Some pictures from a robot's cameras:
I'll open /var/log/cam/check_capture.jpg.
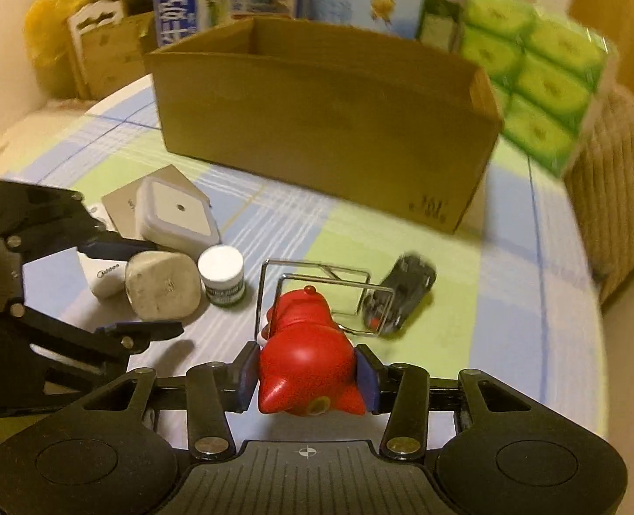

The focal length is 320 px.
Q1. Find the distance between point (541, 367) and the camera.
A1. About 210 mm

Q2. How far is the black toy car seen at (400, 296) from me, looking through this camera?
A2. About 224 mm

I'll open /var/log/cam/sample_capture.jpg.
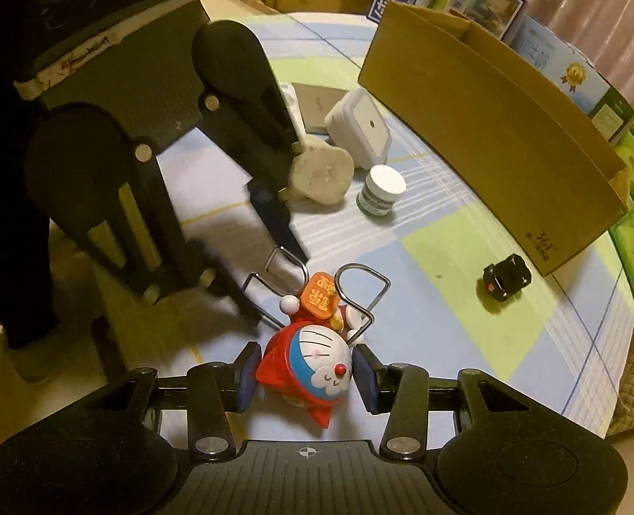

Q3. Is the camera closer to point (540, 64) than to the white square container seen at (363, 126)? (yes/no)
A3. No

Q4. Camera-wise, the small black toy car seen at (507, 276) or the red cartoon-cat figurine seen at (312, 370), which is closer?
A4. The red cartoon-cat figurine

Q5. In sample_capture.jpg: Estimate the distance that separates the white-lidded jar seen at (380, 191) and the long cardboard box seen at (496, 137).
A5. About 153 mm

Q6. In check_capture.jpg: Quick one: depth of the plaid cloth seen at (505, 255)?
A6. About 291 mm

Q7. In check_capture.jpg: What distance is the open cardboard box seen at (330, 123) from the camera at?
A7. About 257 mm

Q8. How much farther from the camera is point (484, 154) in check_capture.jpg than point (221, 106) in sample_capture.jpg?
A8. 89 mm

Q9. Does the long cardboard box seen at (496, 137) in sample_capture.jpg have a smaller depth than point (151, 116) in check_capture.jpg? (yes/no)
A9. Yes

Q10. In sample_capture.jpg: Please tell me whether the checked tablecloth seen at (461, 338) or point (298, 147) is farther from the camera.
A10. The checked tablecloth seen at (461, 338)

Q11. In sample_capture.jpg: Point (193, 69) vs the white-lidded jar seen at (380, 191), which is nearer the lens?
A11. Point (193, 69)

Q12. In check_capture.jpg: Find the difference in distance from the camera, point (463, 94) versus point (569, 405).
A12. About 180 mm

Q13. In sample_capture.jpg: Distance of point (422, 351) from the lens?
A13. About 211 mm

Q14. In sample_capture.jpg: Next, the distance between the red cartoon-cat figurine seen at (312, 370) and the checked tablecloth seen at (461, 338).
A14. About 148 mm

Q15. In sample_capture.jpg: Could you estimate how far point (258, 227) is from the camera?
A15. About 228 mm

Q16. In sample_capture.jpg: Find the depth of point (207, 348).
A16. About 176 mm

